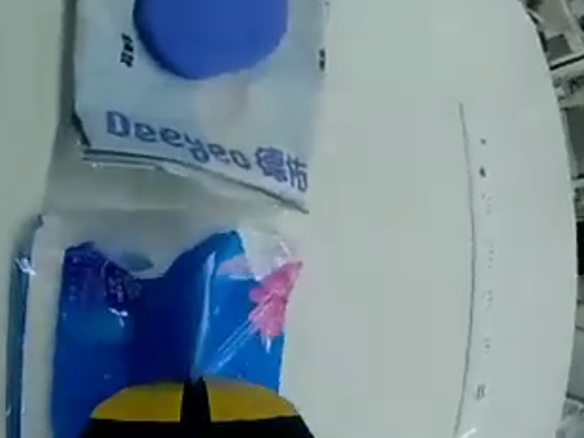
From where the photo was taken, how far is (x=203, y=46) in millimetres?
155

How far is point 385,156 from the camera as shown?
0.247 m

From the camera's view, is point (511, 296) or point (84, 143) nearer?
point (84, 143)

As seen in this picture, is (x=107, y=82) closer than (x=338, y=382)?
Yes

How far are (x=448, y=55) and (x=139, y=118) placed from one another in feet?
1.041

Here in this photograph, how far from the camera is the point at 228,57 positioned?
162 mm

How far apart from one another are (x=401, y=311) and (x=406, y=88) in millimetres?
156

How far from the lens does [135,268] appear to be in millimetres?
131

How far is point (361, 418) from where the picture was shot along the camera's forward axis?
0.213 metres

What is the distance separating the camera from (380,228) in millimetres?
234

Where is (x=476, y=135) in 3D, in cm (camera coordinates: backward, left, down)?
(-35.2, -18.2, -7.6)

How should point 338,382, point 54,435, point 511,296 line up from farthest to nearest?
1. point 511,296
2. point 338,382
3. point 54,435

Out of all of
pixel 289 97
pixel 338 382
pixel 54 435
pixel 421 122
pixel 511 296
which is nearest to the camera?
pixel 54 435

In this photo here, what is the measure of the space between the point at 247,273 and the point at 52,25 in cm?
12.4

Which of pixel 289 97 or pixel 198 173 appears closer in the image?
pixel 198 173

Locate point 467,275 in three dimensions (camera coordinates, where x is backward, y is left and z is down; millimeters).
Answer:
(-306, -146, 46)

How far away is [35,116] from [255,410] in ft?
0.402

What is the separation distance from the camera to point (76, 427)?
0.113m

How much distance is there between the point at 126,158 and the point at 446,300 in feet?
0.811

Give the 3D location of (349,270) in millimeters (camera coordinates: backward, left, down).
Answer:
(-214, -32, 27)

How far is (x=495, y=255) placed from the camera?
1.157ft

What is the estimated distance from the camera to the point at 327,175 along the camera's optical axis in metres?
0.210

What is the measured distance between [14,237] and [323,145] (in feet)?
0.508
